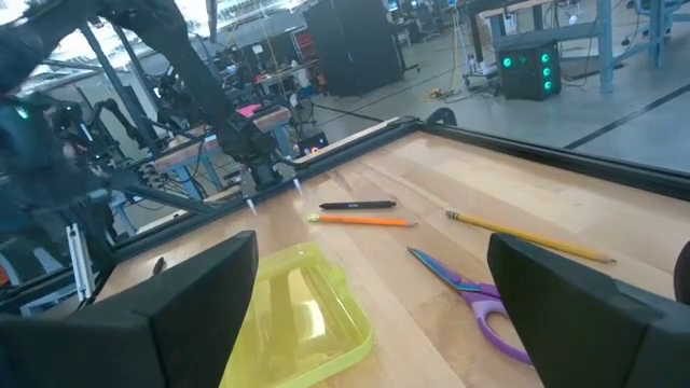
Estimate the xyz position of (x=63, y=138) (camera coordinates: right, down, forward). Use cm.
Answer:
(-36.0, -6.9, 44.3)

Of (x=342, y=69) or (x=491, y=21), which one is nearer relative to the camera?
(x=491, y=21)

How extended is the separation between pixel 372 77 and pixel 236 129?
3.979 meters

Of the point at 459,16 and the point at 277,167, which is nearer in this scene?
the point at 277,167

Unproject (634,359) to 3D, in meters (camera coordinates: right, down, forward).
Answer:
(0.050, 0.029, 0.060)

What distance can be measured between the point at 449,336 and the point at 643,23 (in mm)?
4156

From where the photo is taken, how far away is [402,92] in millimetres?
4313

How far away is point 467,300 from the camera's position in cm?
31.5

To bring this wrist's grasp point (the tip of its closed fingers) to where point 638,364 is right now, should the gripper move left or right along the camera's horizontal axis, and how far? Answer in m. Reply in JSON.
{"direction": "right", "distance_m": 0.040}

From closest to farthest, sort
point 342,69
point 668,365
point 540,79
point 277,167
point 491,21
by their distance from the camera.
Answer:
point 668,365, point 277,167, point 540,79, point 491,21, point 342,69

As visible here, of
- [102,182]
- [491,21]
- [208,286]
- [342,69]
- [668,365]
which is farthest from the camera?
[342,69]

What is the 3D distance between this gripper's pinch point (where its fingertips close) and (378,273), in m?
0.301

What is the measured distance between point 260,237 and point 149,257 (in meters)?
0.259

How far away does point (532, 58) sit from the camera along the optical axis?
3.075 m

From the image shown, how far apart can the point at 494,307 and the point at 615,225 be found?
0.531 ft

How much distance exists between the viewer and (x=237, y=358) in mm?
349

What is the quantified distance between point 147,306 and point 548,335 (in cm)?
8.5

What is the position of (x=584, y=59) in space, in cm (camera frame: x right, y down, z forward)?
(232.4, -128.2, 334.5)

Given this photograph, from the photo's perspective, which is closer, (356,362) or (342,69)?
(356,362)

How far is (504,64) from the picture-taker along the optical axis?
3.319m

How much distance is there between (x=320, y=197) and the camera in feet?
2.151

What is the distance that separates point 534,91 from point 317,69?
238.3 centimetres

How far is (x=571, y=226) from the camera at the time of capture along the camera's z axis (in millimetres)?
362

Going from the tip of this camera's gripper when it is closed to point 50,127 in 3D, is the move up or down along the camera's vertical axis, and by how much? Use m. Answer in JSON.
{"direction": "up", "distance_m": 0.098}

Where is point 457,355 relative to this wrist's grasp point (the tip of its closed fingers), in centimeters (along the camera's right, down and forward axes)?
(7.8, 10.9, 16.4)

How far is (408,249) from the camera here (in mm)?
419

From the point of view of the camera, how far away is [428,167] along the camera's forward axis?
2.038 ft
